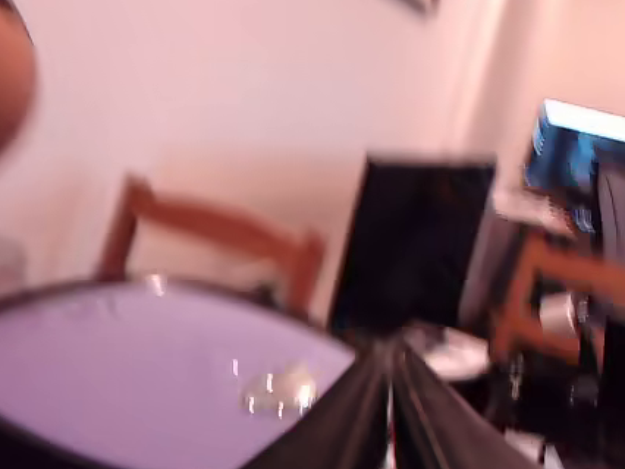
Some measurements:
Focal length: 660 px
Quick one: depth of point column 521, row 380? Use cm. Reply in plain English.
Point column 521, row 380 sits 54.3 centimetres from the camera.
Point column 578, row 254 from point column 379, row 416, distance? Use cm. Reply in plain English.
Measured in 3D, the distance from point column 578, row 254 to point column 379, row 416 is 119.2 centimetres.
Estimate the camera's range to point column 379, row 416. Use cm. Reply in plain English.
In this image, the depth of point column 379, row 416 is roughly 11.1 centimetres.
